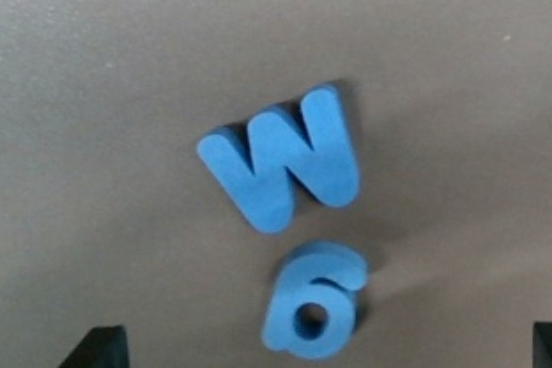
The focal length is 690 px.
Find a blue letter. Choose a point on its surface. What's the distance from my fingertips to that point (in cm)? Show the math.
Where the fingertips would meet: at (331, 333), depth ≈ 16.4 cm
Blue letter: at (253, 174), depth ≈ 18.0 cm
Forward = object depth - fingertip depth = 18.0 - 16.4 = 1.6 cm
Right of the fingertips ≈ -2.2 cm
Down from the fingertips ≈ -3.6 cm
Total distance = √(forward² + right² + down²) = √(1.6² + (-2.2)² + (-3.6)²) = 4.5 cm
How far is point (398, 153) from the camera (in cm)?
18.5
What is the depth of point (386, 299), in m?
0.195
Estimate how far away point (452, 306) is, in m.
0.195
